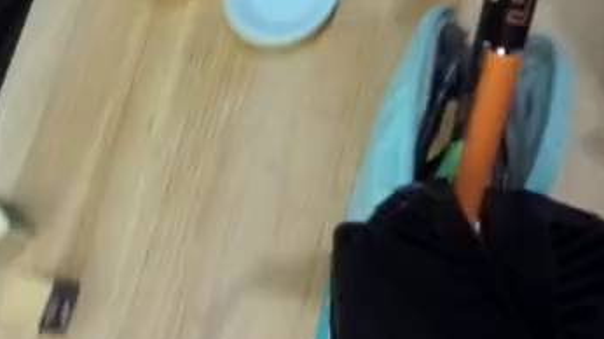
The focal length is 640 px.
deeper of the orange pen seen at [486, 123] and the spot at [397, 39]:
the spot at [397, 39]
